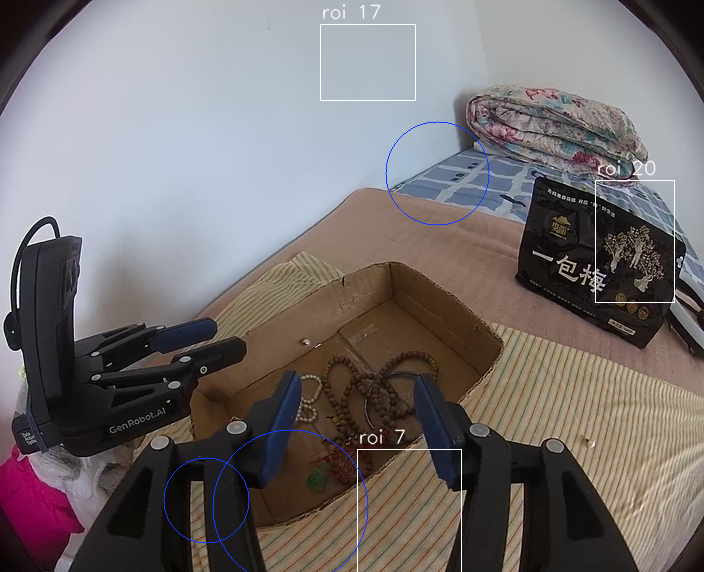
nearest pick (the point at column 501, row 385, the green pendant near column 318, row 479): The green pendant near column 318, row 479.
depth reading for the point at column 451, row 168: 0.76 metres.
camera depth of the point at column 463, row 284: 0.35 metres.
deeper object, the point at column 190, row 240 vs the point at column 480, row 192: The point at column 480, row 192.
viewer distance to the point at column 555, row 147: 0.64 metres.
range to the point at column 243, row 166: 0.38 metres.
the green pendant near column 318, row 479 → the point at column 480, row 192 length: 0.66 metres.
